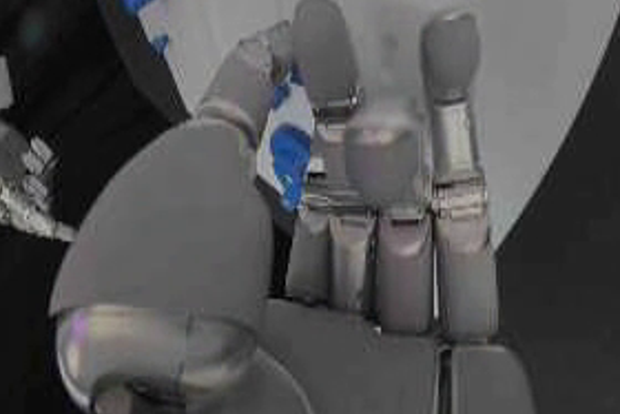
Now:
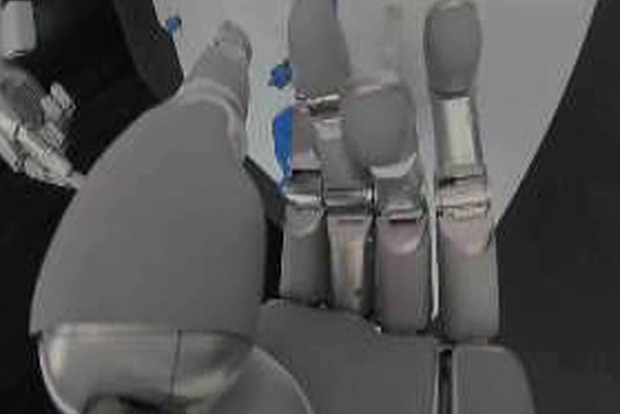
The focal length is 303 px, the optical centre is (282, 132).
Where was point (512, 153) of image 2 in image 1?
[519, 174]
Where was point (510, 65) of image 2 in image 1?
[517, 91]
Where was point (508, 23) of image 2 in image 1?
[515, 49]
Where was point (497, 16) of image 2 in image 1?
[504, 42]
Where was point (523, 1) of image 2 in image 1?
[532, 27]
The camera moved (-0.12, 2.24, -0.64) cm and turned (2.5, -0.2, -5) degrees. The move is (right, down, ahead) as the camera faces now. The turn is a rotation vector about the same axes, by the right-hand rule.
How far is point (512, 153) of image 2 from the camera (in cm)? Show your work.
In image 1: (519, 174)
Lens distortion: too large to triangulate
Estimated depth ~ 12.2 cm
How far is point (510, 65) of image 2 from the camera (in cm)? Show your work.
In image 1: (517, 91)
Lens distortion: too large to triangulate
Estimated depth ~ 10.7 cm
